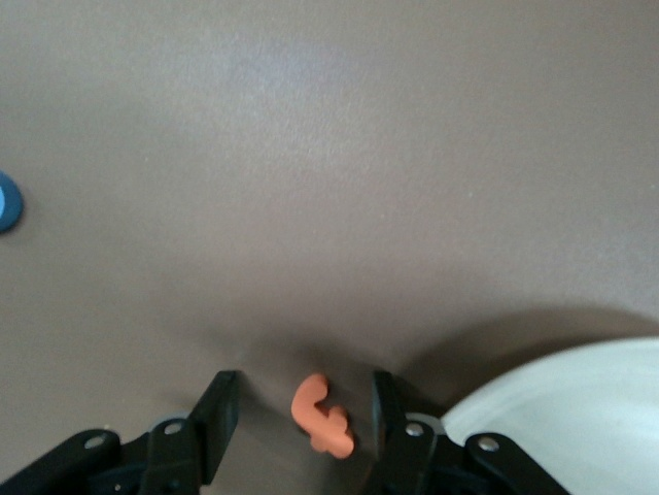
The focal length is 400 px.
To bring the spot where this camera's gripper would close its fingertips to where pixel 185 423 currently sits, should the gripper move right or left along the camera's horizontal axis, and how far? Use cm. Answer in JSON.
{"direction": "left", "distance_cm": 3.3}

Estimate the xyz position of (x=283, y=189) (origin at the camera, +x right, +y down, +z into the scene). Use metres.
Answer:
(-0.018, -0.022, 0.149)

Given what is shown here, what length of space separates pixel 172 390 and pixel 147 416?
15 millimetres

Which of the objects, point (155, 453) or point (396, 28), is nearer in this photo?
point (155, 453)

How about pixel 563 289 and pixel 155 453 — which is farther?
pixel 563 289

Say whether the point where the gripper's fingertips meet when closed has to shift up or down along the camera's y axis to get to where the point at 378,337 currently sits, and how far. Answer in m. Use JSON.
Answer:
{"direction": "up", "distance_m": 0.026}

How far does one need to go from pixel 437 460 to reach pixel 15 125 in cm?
18.8

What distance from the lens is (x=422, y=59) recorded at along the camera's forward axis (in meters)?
0.144

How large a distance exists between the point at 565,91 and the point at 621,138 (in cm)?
2.7

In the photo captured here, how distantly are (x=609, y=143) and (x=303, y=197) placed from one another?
11.3cm

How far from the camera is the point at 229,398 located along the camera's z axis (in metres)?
0.148

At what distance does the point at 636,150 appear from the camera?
0.470 feet

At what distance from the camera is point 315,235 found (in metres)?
0.150

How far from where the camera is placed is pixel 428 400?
152 millimetres

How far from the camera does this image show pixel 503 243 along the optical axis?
0.147m

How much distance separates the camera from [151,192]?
0.497ft

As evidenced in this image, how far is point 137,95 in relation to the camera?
149 mm

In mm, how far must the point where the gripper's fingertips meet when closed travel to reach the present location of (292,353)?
23

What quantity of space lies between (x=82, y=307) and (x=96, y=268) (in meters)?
0.017

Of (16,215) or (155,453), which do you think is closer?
(155,453)

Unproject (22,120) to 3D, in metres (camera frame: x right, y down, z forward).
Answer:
(-0.119, -0.049, 0.151)

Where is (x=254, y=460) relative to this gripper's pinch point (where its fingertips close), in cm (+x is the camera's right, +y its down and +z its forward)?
(-2.0, 2.4, -0.7)

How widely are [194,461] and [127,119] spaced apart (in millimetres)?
122

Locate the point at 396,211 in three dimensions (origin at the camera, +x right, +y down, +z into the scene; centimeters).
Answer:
(2.4, -1.4, 14.8)

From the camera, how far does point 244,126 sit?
5.83 inches
